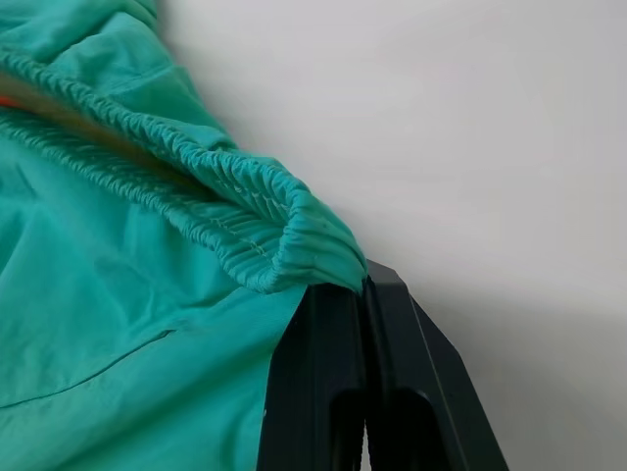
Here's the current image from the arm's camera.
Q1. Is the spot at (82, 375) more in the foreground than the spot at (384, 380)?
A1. No

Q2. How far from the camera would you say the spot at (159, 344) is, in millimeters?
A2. 111 millimeters

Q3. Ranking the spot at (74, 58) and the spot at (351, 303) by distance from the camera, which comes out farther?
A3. The spot at (74, 58)

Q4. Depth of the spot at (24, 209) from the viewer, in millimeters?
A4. 145 millimeters

